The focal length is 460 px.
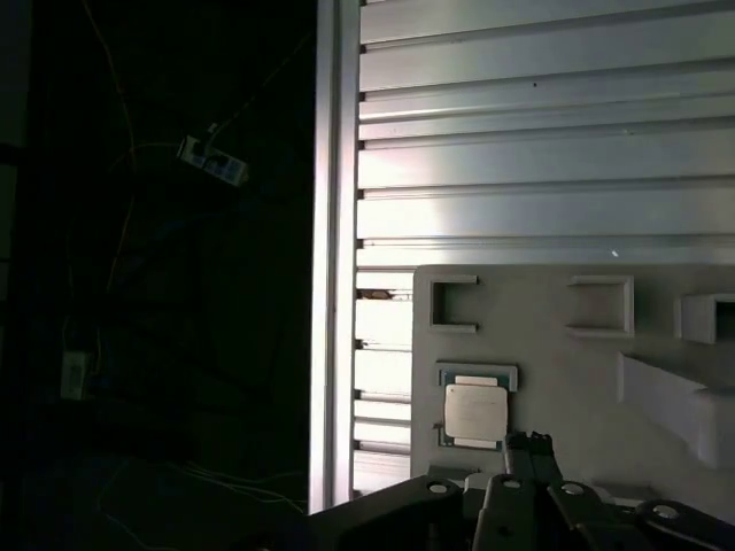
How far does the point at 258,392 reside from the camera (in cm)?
126.2

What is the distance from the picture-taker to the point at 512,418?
1.062 ft

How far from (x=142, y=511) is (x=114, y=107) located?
48.83 inches

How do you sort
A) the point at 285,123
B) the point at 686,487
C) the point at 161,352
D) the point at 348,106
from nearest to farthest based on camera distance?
the point at 686,487 < the point at 348,106 < the point at 285,123 < the point at 161,352

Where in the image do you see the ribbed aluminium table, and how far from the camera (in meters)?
(540, 149), 0.331 meters

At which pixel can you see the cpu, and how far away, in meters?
(476, 412), 0.317 meters

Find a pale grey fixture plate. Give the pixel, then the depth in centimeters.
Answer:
[552, 344], 31.8 centimeters

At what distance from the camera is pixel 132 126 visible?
137.7cm

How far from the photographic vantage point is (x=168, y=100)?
1346mm

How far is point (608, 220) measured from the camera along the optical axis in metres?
0.32

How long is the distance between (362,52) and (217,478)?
1.26 m

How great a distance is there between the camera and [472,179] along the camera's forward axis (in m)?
0.34

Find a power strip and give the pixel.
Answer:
(213, 161)

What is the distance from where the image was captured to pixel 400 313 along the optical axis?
353mm

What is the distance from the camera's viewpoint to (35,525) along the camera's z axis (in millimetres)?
1464

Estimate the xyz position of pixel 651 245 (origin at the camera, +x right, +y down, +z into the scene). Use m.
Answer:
(0.197, -0.027, 0.310)

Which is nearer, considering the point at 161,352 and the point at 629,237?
the point at 629,237

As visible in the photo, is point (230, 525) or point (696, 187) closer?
point (696, 187)

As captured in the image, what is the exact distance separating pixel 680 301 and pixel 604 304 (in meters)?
0.05

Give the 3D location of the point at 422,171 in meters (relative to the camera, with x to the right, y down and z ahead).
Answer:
(0.044, -0.087, 0.353)

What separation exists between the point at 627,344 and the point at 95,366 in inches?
59.18
